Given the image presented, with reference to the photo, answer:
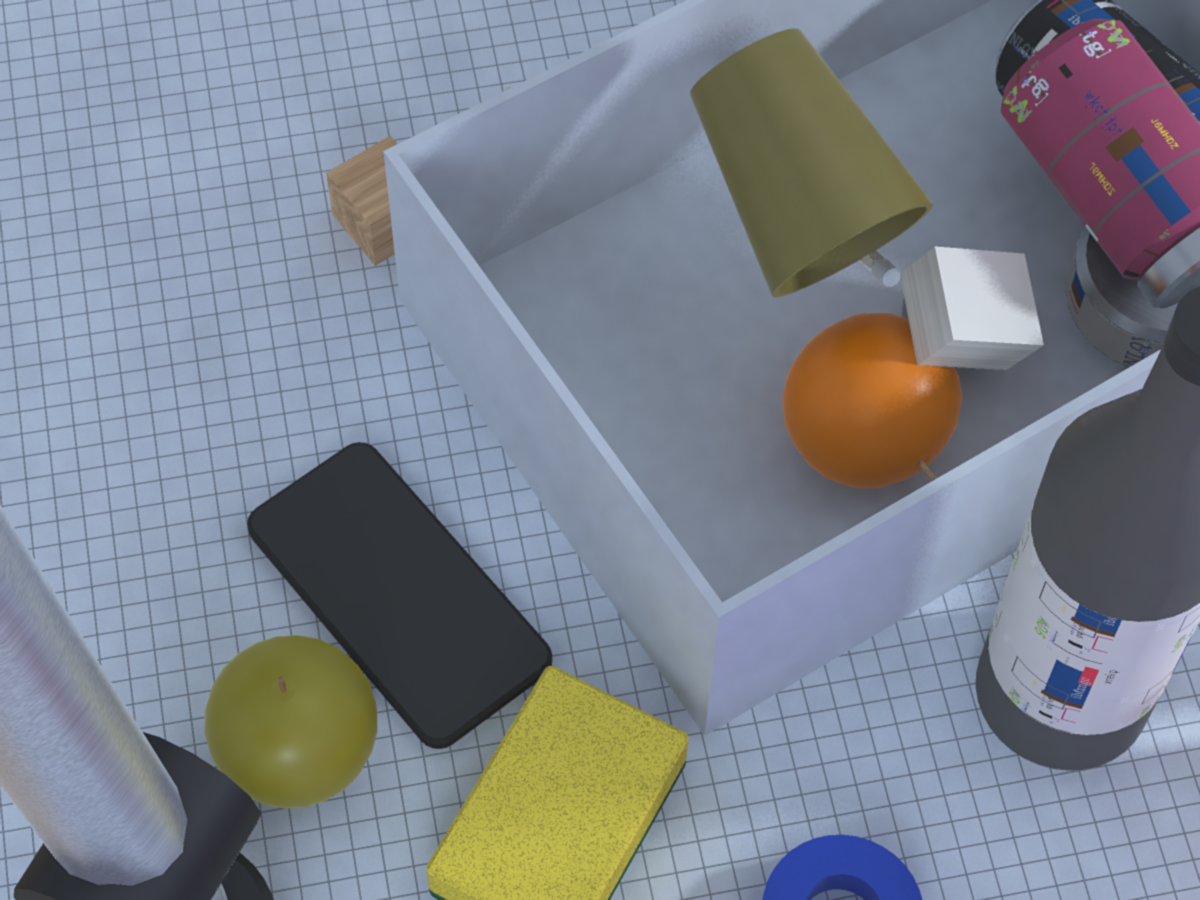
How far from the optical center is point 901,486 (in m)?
1.13

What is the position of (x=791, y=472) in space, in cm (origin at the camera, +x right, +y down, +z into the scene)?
(8.7, 1.0, 113.7)

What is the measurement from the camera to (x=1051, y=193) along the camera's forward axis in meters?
1.21

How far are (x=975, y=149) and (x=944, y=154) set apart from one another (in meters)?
0.02

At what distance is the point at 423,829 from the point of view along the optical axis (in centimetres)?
105.6

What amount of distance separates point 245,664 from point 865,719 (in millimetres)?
267

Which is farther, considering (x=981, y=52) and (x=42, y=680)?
(x=981, y=52)

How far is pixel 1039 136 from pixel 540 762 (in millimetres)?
340

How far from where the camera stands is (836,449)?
1.08 m

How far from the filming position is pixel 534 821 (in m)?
1.03

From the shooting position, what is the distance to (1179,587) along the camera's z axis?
917 mm

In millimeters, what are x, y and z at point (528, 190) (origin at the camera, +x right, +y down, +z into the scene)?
(-33, -120, 1161)

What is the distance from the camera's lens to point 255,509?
3.675 ft

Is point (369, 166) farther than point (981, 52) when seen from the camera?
No

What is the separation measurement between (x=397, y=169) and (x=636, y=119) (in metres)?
0.14

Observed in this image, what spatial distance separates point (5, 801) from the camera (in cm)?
106.0
